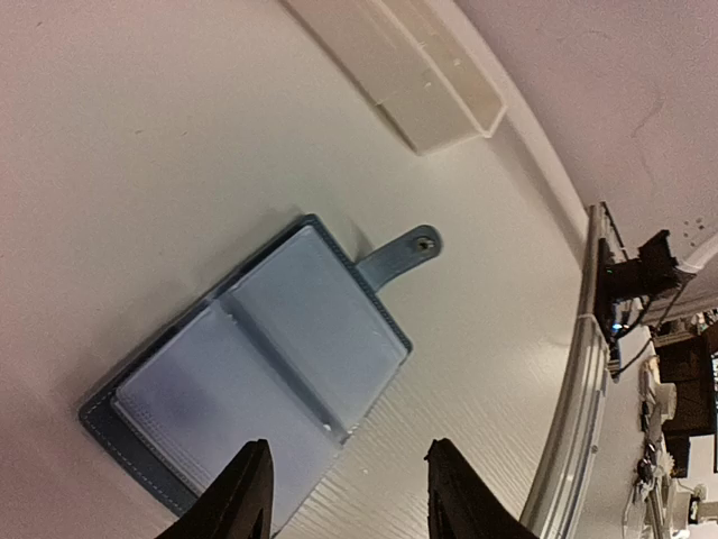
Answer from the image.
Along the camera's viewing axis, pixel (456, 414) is 25.1 centimeters out.
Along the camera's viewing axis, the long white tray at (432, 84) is 25.2 centimeters out.
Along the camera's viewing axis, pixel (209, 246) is 17.7 centimeters out.
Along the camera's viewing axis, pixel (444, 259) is 28.8 centimeters out.
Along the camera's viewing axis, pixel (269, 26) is 24.3 centimeters out.
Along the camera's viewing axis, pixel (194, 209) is 17.7 centimeters out.
